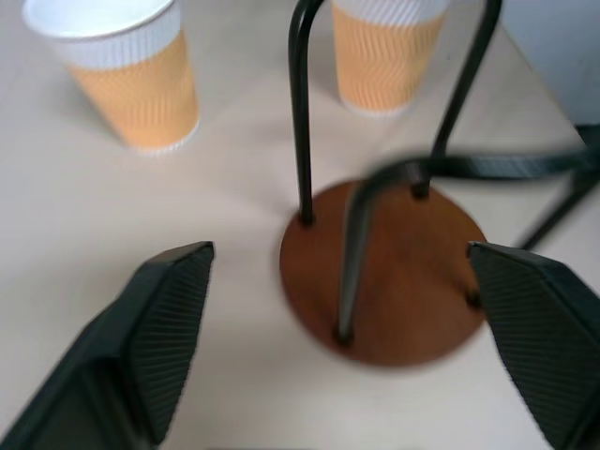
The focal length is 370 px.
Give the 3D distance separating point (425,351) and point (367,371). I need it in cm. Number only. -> 2.7
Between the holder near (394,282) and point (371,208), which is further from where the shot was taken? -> holder near (394,282)
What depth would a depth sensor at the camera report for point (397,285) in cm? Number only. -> 17.5
